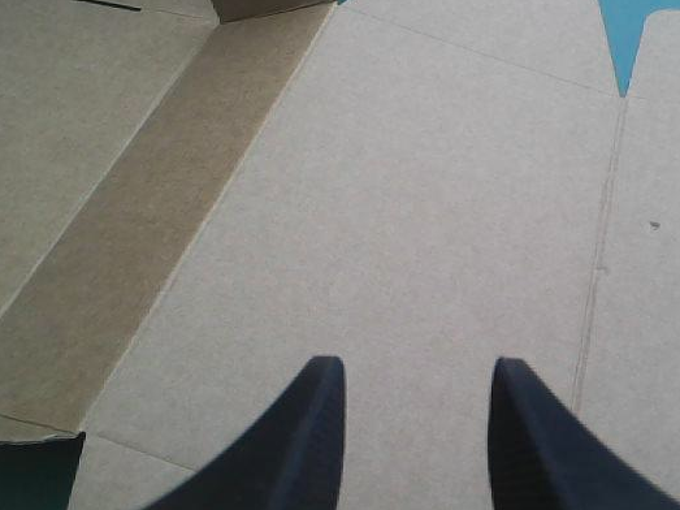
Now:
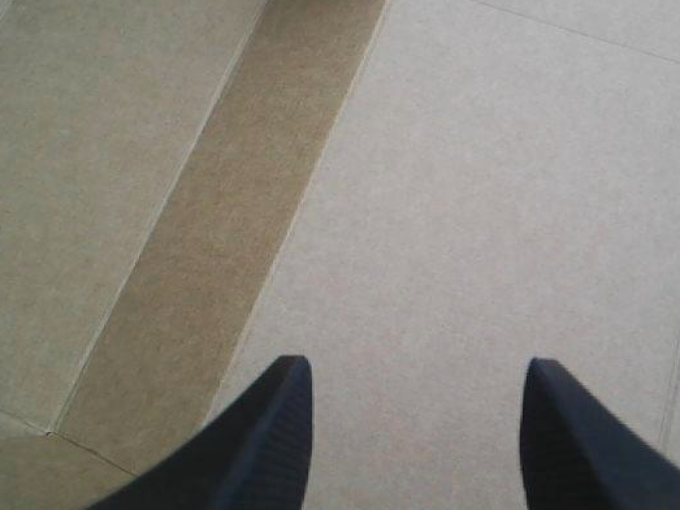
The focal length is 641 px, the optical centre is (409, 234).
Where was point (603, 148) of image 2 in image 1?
[515, 145]
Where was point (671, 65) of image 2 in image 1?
[570, 85]
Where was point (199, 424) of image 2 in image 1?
[112, 369]
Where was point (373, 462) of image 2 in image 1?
hidden
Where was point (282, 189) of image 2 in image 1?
[216, 166]
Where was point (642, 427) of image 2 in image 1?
[559, 371]
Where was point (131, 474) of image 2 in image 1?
[30, 426]
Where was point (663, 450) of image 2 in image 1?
[579, 391]
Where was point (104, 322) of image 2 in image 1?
[16, 294]
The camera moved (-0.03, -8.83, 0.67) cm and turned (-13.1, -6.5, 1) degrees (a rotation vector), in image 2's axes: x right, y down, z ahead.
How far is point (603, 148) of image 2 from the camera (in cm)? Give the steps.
Same point in image 1: (515, 145)
Lens distortion: small
Corrected for the turn = (515, 145) rotated by (13.1, 6.5, -1) degrees = (598, -20)
Disparity in y = -20 - 148 = -168 px
Pixels from centre = -20 - 234 = -254 px
Depth = (focal length * move down - pixels from centre * move ahead) / disparity = (641 * (-8.83) - (-254) * 0.67) / (-168) = (-5660.03 - (-170.18)) / (-168) = -5489.85 / (-168) = 32.7 cm
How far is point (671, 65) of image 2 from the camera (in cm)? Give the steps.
Same point in image 1: (570, 85)
Lens distortion: small
Corrected for the turn = (570, 85) rotated by (13.1, 6.5, -1) degrees = (664, -95)
Disparity in y = -95 - 65 = -160 px
Pixels from centre = -95 - 234 = -329 px
Depth = (focal length * move down - pixels from centre * move ahead) / disparity = (641 * (-8.83) - (-329) * 0.67) / (-160) = (-5660.03 - (-220.43)) / (-160) = -5439.6 / (-160) = 34.0 cm
